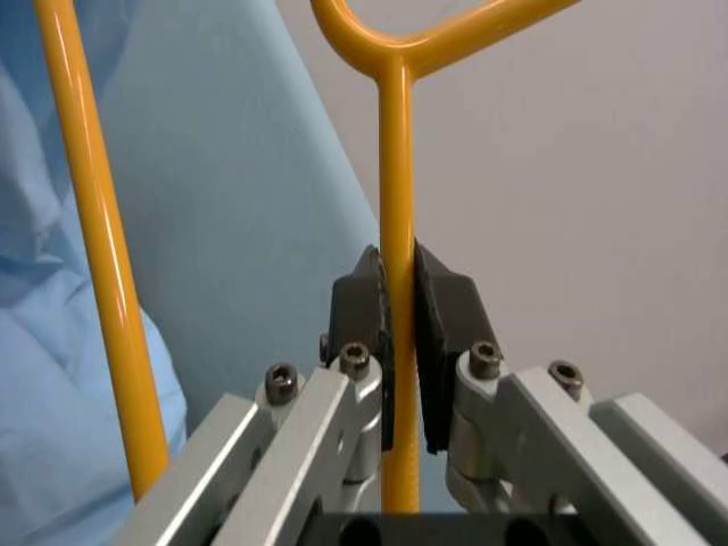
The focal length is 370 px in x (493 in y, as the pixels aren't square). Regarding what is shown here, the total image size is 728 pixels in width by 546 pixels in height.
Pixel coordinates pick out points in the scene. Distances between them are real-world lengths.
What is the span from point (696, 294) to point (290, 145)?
706mm

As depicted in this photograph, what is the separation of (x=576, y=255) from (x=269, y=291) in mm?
535

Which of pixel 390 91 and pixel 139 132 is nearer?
pixel 390 91

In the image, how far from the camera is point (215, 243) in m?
0.624

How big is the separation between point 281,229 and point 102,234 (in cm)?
49.7

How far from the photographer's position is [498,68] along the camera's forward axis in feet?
2.180

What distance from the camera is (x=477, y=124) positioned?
0.677 m

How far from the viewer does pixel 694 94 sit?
1.988 ft

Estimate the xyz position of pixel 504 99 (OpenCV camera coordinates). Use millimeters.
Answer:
(259, -239, 666)

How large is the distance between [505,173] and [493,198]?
0.040 meters

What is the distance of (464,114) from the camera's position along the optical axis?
2.229 feet

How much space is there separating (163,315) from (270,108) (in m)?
0.328

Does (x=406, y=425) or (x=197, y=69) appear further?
(x=197, y=69)

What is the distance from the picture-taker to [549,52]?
0.646 m

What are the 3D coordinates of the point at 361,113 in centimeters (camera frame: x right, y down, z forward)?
(-0.1, -24.0, 72.5)

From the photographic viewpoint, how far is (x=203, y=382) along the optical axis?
0.632m

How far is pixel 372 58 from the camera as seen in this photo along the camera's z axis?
127mm

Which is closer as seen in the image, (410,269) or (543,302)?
(410,269)

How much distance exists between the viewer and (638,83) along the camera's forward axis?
622mm

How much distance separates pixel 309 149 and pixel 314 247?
0.411ft

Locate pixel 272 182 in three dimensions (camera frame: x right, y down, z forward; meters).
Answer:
(-0.147, -0.116, 0.611)
